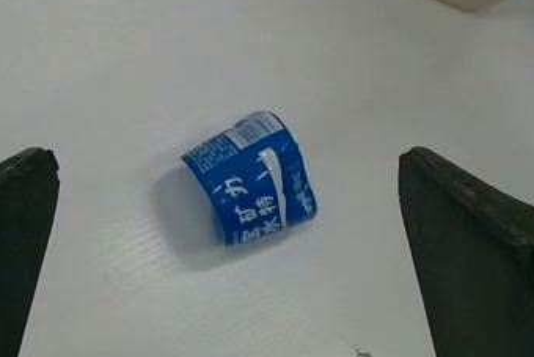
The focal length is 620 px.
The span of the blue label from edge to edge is 0.066 metres.
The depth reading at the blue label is 0.381 metres.
